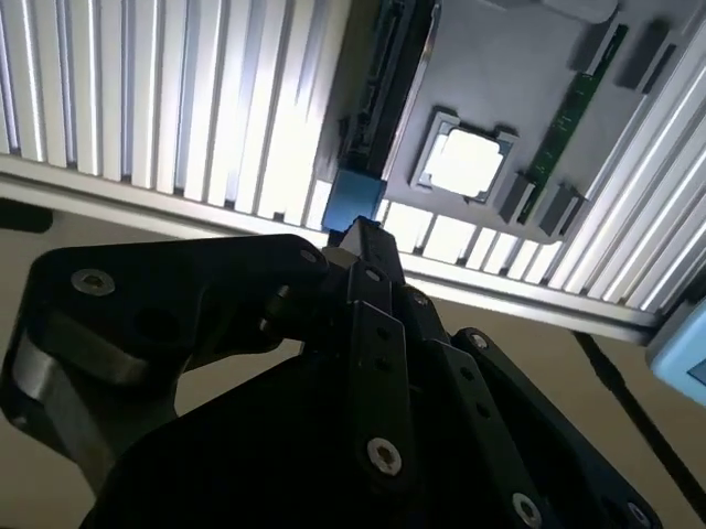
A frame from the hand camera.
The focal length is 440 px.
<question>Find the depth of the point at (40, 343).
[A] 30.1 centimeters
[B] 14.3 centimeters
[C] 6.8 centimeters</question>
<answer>C</answer>
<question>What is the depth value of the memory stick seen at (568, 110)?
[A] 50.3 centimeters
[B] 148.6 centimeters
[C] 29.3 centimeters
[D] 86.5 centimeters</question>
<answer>C</answer>
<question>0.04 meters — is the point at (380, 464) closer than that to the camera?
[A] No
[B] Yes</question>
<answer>A</answer>
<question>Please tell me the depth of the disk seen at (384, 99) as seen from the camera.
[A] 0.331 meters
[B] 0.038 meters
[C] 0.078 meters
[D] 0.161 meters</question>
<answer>D</answer>
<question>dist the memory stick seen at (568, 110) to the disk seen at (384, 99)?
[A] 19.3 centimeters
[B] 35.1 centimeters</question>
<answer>A</answer>
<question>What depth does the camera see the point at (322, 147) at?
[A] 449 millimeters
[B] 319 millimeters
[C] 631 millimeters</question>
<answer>B</answer>
